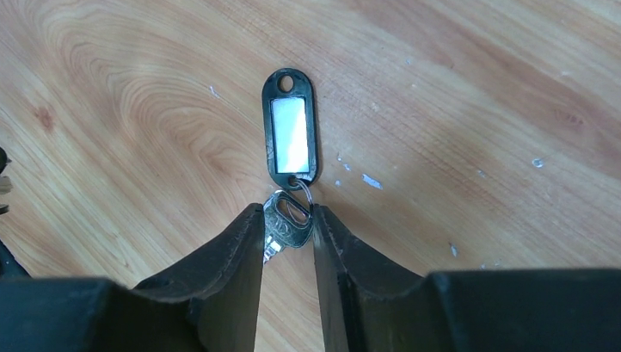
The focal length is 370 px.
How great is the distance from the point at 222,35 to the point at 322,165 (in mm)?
70

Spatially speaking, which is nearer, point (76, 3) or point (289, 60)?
point (289, 60)

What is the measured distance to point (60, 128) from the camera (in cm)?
20.8

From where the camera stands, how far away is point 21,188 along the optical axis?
0.771 ft

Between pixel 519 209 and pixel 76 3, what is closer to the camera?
pixel 519 209

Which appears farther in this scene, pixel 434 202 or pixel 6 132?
pixel 6 132

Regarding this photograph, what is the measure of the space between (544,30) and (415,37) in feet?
0.122

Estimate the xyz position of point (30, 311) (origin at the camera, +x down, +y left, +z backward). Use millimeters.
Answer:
(12, 25, -32)

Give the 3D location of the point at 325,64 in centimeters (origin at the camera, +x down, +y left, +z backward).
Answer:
(-4.2, -0.6, -13.9)

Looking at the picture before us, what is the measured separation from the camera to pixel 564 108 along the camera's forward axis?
11.4 centimetres

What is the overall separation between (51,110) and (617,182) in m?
0.264

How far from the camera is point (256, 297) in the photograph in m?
0.116

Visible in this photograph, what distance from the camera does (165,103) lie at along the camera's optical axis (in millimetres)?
173

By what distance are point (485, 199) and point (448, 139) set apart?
2.4 cm

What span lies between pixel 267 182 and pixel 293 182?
0.015 m

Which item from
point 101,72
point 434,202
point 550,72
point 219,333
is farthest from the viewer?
point 101,72

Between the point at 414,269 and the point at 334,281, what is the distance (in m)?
0.064

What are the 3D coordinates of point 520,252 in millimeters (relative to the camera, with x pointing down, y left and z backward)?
(26, -70, -126)

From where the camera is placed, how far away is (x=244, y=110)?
0.157 meters

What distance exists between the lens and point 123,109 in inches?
7.28

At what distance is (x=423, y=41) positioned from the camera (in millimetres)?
125

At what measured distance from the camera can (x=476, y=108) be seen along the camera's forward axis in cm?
12.3

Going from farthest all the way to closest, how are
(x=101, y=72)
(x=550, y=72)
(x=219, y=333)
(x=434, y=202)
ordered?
(x=101, y=72) → (x=434, y=202) → (x=550, y=72) → (x=219, y=333)
